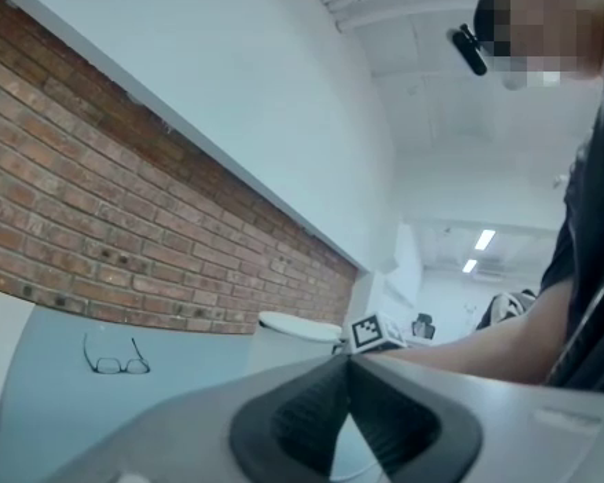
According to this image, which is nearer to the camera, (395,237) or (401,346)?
(401,346)

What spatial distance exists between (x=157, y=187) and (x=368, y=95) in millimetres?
1792

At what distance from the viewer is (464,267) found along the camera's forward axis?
4.738m

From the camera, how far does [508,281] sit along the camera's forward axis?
417.1 centimetres

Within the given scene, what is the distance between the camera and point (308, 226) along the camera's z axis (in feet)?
3.913

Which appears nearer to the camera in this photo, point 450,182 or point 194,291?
point 194,291

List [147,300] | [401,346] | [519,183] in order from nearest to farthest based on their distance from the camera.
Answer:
1. [401,346]
2. [147,300]
3. [519,183]

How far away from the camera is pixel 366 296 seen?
6.276 feet

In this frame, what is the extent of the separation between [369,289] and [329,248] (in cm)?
71.6

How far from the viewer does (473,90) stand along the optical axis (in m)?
1.304

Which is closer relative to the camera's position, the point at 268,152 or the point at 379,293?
the point at 268,152

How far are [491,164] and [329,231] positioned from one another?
206.8cm

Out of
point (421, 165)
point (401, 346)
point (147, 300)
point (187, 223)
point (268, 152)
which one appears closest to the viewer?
point (401, 346)

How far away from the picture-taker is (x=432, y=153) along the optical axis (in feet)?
6.873

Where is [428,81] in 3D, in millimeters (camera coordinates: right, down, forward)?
(1130, -1549, 1472)

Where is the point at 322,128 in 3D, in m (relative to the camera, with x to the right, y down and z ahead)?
(0.105, -0.659, 1.130)

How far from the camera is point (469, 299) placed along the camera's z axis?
184.95 inches

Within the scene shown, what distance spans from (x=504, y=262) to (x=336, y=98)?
6.240 metres

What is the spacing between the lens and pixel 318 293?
4.904ft

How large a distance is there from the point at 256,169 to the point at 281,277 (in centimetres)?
60.6

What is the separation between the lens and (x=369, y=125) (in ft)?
5.417

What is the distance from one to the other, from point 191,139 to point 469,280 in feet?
22.756

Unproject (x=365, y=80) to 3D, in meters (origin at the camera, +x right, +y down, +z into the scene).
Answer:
(0.502, -1.422, 1.512)
